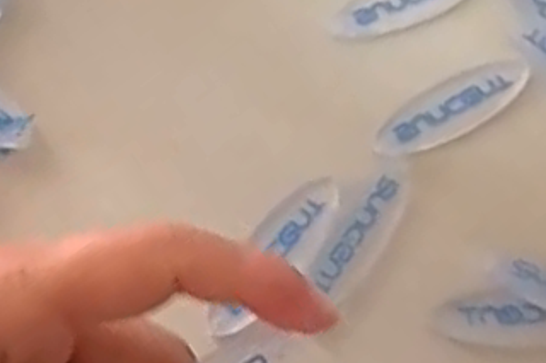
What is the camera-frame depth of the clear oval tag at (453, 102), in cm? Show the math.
Edge pixels: (376, 149), (531, 72)
Real size across the line of sight ≈ 5.5 cm
Size in the image = √((531 − 376)² + (149 − 72)²) = 173 px
Focal length ≈ 1040 px
Depth = focal length × real size / size in the image = 1040 × 5.5 / 173 = 33.1 cm
